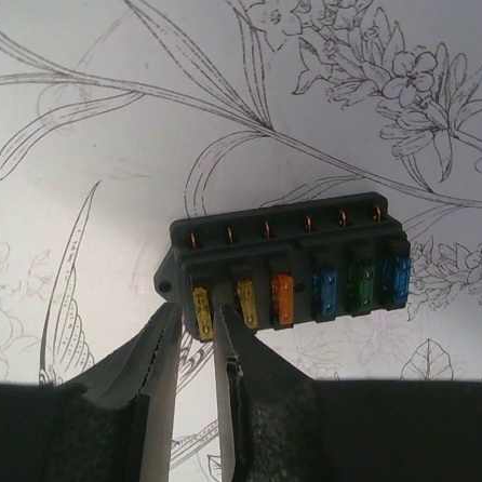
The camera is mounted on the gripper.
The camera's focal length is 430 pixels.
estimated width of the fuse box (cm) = 5
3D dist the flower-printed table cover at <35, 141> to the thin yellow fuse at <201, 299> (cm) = 9
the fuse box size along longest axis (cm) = 10
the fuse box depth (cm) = 16
